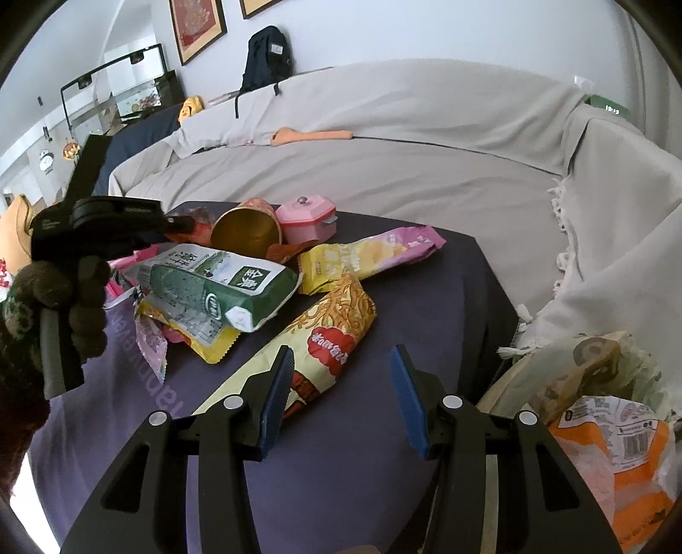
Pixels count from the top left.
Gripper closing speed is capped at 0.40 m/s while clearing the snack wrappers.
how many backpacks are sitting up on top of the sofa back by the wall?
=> There is one, a black backpack.
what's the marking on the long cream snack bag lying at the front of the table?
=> It has a red patch with light lettering on it, plus a picture of golden-brown food.
I'd like the distance from the camera to the spot at [188, 239]. I need it in centimetres. Use a full sentence.
=> The spot at [188, 239] appears at a camera distance of 24 centimeters.
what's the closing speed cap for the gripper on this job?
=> The gripper closing speed is capped at 0.40 m/s.
Camera distance of the spot at [450, 422], in centimetres? Use a full sentence.
=> The estimated depth of the spot at [450, 422] from the camera is 7 centimeters.
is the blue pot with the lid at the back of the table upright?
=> That lidded pot is pink, not blue; it's upright.
Does the grey-draped sofa at pixel [384, 171] sit beyond the 100 centimeters mark from the camera?
=> no
